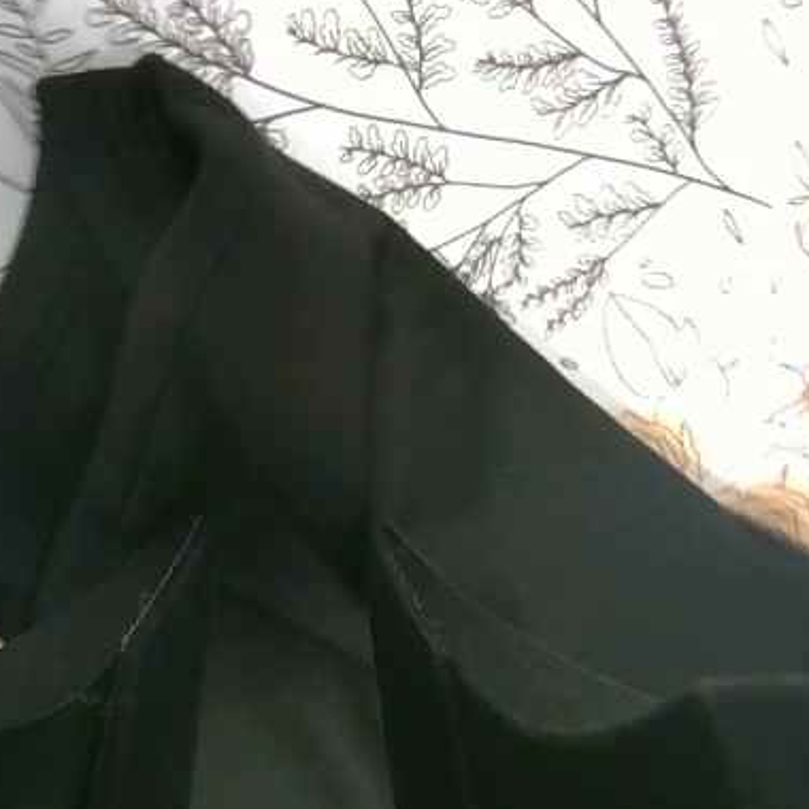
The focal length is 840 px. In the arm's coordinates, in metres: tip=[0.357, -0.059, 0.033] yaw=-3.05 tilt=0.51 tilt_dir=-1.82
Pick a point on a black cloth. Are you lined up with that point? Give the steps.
Black cloth: at (273, 409)
Where the gripper would land: (276, 516)
Error right in the image ~ -0.001 m
Error up in the image ~ 0.022 m
Image right, in the arm's axes = (cos(yaw), sin(yaw)) = (cos(-3.05), sin(-3.05)) = (-0.996, -0.091)
Image up, in the arm's axes = (-sin(yaw), cos(yaw)) = (0.091, -0.996)
Move = error right * image right + error up * image up = -0.001 * (-0.996, -0.091) + 0.022 * (0.091, -0.996) = (0.003, -0.022) m
New position = tip + move = (0.357, -0.059) + (0.003, -0.022) = (0.360, -0.081) m
Length of the move = sqrt(0.003**2 + (-0.022)**2) = 0.022 m
Lined up (within 0.02 m)? 0.022 >= 0.02, so no
